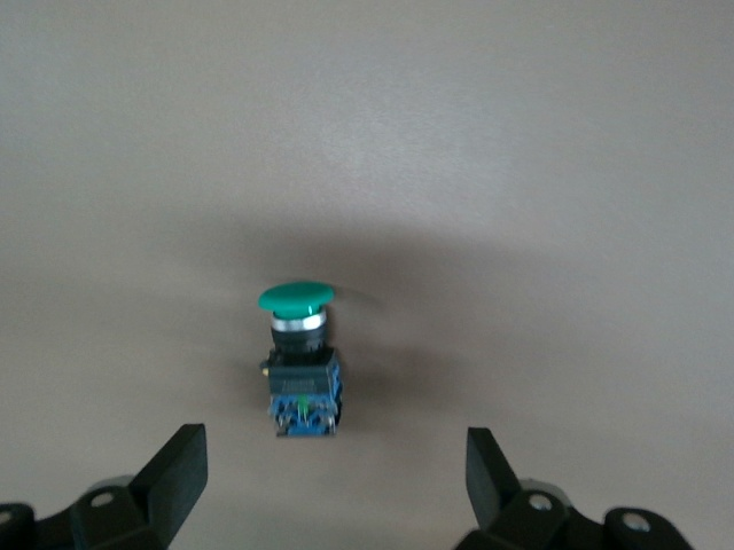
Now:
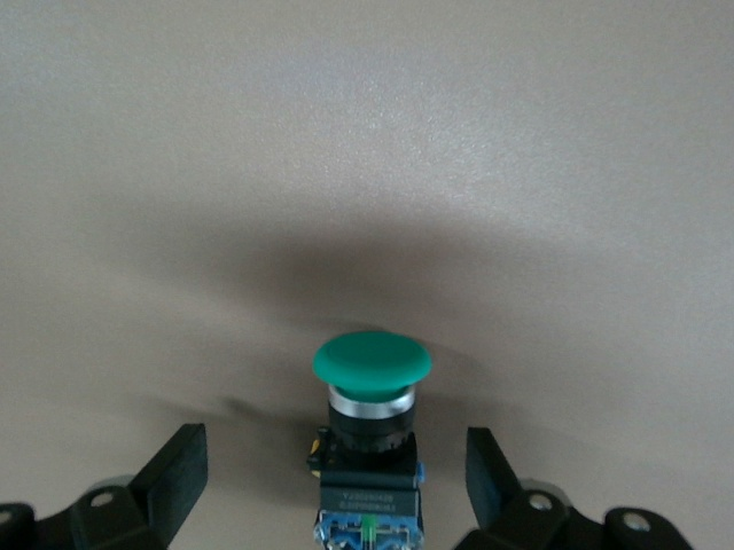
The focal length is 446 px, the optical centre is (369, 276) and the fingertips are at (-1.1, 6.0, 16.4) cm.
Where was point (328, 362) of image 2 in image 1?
[268, 298]
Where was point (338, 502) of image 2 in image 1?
[281, 387]
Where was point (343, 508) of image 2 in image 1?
[284, 391]
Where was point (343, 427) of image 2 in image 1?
[279, 339]
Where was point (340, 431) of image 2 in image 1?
[278, 342]
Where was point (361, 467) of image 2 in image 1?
[292, 363]
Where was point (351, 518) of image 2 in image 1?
[290, 399]
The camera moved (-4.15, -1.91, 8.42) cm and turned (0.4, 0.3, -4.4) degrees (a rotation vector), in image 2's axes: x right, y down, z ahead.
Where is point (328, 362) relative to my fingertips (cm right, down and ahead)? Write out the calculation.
In image 1: (268, 298)
Lens distortion: small
Corrected for the turn = (268, 298) rotated by (-0.4, -0.3, 4.4) degrees = (264, 293)
Shift in y = 293 - 362 = -69 px
Pixels from centre = 293 - 276 = 17 px
Depth = (focal length * move down - pixels from centre * move ahead) / shift = (446 * (-1.91) - 17 * 8.42) / (-69) = (-851.86 - 143.14) / (-69) = -995 / (-69) = 14.4 cm
Right of the camera = (x - centre x) * depth / focal length = (328 - 369) * 14.4 / 446 = -1.3 cm
Down from the camera = (y - centre y) * depth / focal length = (362 - 276) * 14.4 / 446 = 2.8 cm
From the fingertips = (right, down, depth) - fingertips = (-1.3, 2.8, 14.4) - (-1.1, 6.0, 16.4) = (-0.2, -3.2, -2.0) cm
Would closing now pinch that exact spot? no
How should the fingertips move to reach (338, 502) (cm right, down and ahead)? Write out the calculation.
In image 1: (281, 387)
Lens distortion: small
Corrected for the turn = (281, 387) rotated by (-0.4, -0.3, 4.4) degrees = (270, 383)
Shift in y = 383 - 502 = -119 px
Pixels from centre = 383 - 276 = 107 px
Depth = (focal length * move down - pixels from centre * move ahead) / shift = (446 * (-1.91) - 107 * 8.42) / (-119) = (-851.86 - 900.94) / (-119) = -1752.8 / (-119) = 14.7 cm
Right of the camera = (x - centre x) * depth / focal length = (338 - 369) * 14.7 / 446 = -1.0 cm
Down from the camera = (y - centre y) * depth / focal length = (502 - 276) * 14.7 / 446 = 7.4 cm
From the fingertips = (right, down, depth) - fingertips = (-1.0, 7.4, 14.7) - (-1.1, 6.0, 16.4) = (0.1, 1.4, -1.7) cm
Would closing now pinch that exact spot? maybe
